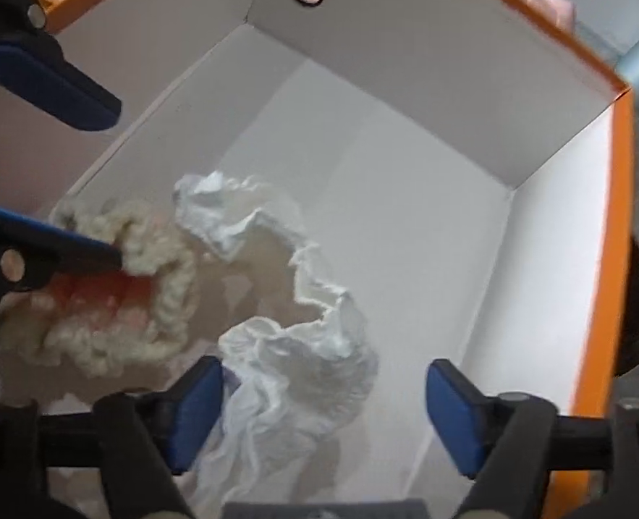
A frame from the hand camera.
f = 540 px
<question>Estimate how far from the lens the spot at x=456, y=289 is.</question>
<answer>Close to 12 inches.</answer>
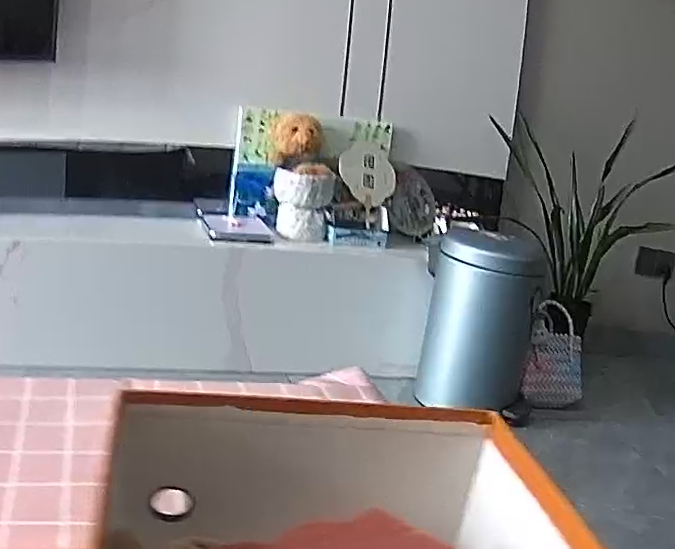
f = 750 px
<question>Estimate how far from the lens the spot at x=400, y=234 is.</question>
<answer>Close to 74 inches.</answer>
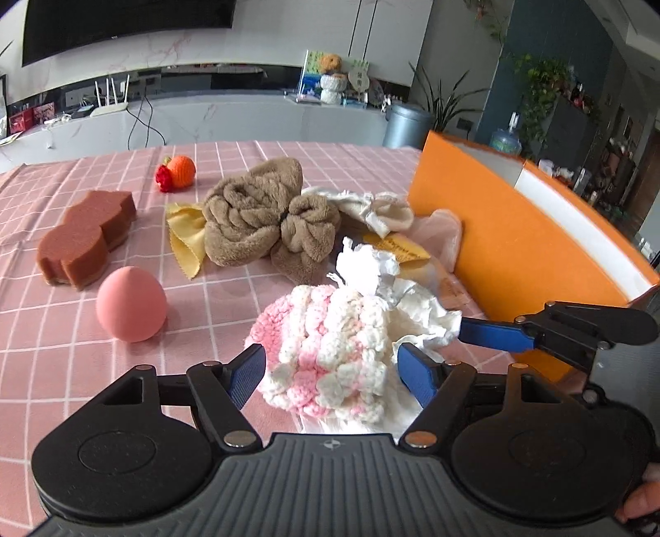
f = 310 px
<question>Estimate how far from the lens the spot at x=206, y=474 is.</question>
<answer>Close to 2 inches.</answer>
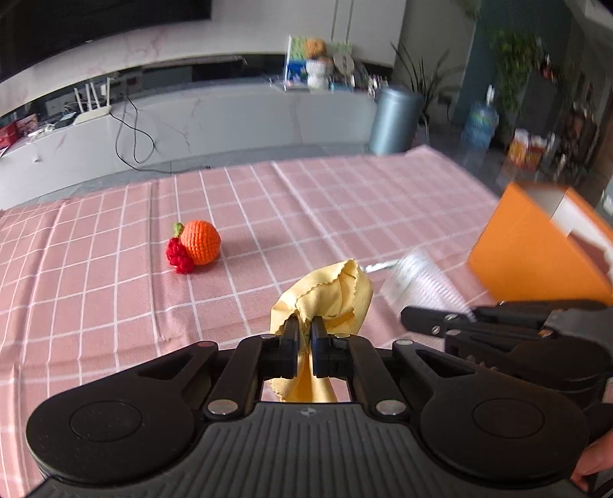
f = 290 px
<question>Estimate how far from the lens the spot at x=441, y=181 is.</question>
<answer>Close to 18 inches.</answer>
